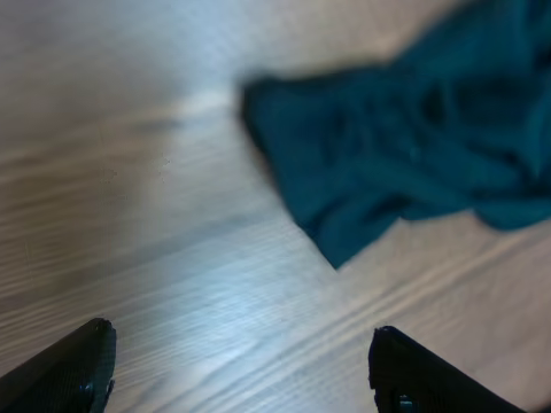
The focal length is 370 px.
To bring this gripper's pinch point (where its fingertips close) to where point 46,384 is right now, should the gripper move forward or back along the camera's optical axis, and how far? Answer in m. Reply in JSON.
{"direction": "back", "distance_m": 0.035}

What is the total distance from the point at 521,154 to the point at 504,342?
16.9 cm

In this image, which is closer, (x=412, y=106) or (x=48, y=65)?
(x=48, y=65)

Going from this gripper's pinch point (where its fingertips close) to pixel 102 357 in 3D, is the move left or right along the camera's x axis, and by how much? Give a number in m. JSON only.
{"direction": "left", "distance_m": 0.032}

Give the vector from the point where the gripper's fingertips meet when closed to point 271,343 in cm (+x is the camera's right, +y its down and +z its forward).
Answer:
(0.5, 6.1, 16.4)

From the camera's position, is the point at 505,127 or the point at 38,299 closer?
the point at 38,299

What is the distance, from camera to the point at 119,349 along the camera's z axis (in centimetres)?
22.5

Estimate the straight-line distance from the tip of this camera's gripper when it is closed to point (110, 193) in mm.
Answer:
136

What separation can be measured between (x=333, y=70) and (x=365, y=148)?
0.05 meters

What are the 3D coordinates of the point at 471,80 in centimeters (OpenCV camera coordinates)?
(12.2, -7.9, 24.3)

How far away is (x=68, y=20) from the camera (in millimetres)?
167

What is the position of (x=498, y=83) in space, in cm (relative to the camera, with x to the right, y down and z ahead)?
(14.3, -7.9, 25.0)

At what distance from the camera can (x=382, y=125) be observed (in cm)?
23.2

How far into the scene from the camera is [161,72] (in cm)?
18.7

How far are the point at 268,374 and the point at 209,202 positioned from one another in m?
0.14

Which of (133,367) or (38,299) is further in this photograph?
(133,367)

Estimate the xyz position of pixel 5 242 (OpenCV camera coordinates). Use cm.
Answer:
(-14.4, 1.9, 18.6)

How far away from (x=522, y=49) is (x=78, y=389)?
0.974 ft

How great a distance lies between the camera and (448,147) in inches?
9.83

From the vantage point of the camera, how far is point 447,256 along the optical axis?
284 mm

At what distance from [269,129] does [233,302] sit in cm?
11.2

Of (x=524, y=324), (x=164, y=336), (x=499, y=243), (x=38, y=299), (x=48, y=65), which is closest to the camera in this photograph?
(x=48, y=65)

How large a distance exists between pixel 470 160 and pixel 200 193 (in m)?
0.18

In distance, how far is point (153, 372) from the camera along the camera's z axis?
237 millimetres

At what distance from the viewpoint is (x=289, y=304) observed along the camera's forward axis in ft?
0.83

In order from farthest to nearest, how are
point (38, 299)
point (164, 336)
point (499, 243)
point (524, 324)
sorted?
1. point (524, 324)
2. point (499, 243)
3. point (164, 336)
4. point (38, 299)

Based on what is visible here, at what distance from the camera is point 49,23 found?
0.17 metres
